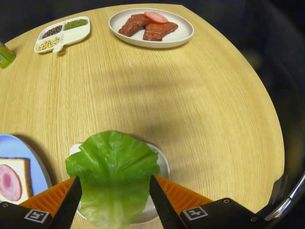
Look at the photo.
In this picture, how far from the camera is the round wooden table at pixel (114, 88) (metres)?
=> 0.245 metres
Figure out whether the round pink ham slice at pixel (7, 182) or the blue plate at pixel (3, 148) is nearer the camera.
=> The round pink ham slice
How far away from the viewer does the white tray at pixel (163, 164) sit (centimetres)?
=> 19.5 centimetres
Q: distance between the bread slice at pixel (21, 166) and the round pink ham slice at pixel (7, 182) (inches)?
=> 2.2 inches
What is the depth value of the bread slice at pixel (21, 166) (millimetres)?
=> 150 millimetres
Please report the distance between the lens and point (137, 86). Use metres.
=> 0.251 metres
